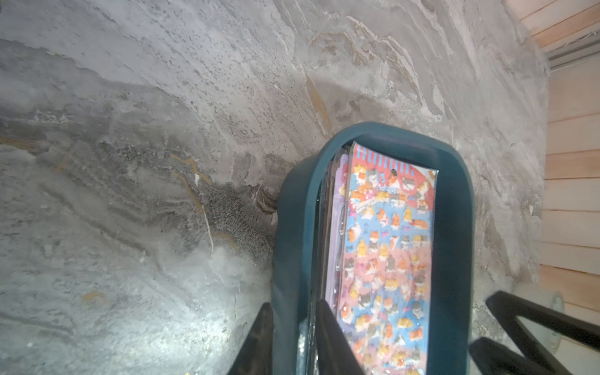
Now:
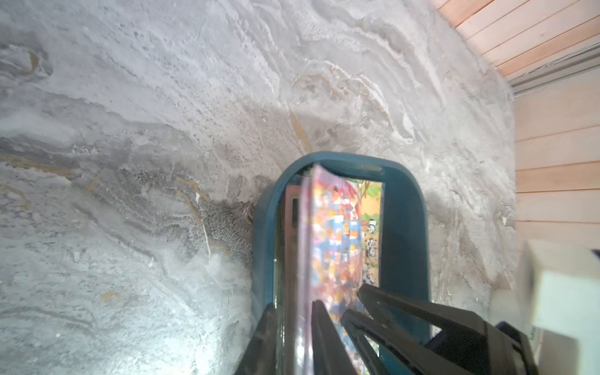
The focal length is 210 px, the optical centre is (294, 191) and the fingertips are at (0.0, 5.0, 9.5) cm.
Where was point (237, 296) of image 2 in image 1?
[244, 294]
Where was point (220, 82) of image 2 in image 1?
[222, 35]
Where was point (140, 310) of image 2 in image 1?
[131, 313]
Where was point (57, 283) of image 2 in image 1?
[26, 283]
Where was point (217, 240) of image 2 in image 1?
[221, 231]
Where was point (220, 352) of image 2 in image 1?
[226, 357]
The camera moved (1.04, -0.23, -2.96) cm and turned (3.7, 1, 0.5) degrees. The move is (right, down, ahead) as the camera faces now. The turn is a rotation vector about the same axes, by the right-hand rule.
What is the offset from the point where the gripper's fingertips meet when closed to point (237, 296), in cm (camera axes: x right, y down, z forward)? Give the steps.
In image 1: (244, 294)
Lens distortion: small, but non-square pixels can throw off triangulation
Estimated depth: about 17.5 cm
Right of the camera: about -4.8 cm
Down from the camera: about 8.1 cm
Offset = (right, down, depth) - fingertips = (-4.8, 8.1, 17.5) - (0.0, 5.0, 9.5) = (-4.8, 3.1, 8.0) cm
Between the fingers? no
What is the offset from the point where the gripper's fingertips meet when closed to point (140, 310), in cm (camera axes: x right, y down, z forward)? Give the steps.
In image 1: (131, 313)
Lens distortion: small
Corrected for the turn = (131, 313) rotated by (-3.7, -1, -0.5) degrees = (119, 335)
Shift in y = 335 - 310 = 25 px
Pixels from centre = 335 - 191 = 144 px
Depth = (focal length * move down - pixels from centre * move ahead) / shift = (210 * (-0.23) - 144 * (-2.96)) / 25 = (-48.3 - (-426.24)) / 25 = 377.94 / 25 = 15.1 cm
Right of the camera: about -11.1 cm
Down from the camera: about 8.0 cm
Offset = (right, down, depth) - fingertips = (-11.1, 8.0, 15.1) - (0.0, 5.0, 9.5) = (-11.1, 3.0, 5.6) cm
Between the fingers? no
